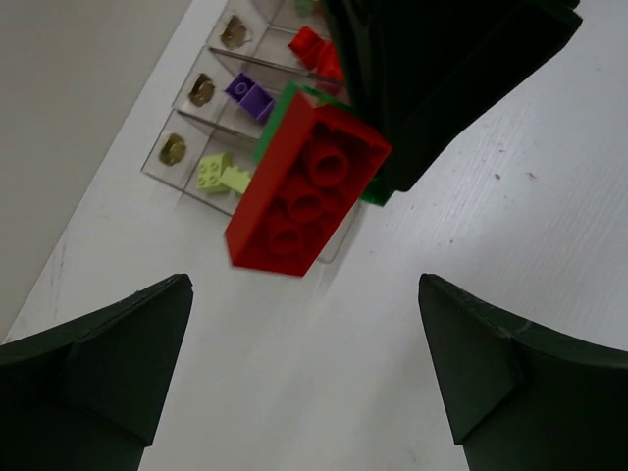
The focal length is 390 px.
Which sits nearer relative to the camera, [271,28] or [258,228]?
[258,228]

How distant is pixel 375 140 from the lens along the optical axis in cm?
12.2

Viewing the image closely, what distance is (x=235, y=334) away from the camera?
16.02 inches

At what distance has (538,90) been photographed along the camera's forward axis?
0.34 meters

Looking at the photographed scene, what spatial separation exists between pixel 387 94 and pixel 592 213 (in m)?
0.27

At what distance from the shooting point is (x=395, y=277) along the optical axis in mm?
356

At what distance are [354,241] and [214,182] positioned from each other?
0.576ft

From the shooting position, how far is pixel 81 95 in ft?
1.60

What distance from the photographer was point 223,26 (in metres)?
0.43

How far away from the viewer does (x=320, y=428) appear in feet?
1.16

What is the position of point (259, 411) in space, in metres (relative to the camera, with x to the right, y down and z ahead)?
(-0.057, 0.169, 0.379)

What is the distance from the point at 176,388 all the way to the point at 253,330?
115 millimetres

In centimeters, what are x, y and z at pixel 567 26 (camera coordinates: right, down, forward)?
(7.2, -6.1, 10.9)

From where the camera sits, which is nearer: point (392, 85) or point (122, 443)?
point (122, 443)

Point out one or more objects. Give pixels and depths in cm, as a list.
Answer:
- containers (174, 149): 44.5 cm

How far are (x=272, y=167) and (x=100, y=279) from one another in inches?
18.38

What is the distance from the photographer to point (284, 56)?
462 mm

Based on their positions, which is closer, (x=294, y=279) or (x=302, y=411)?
(x=302, y=411)
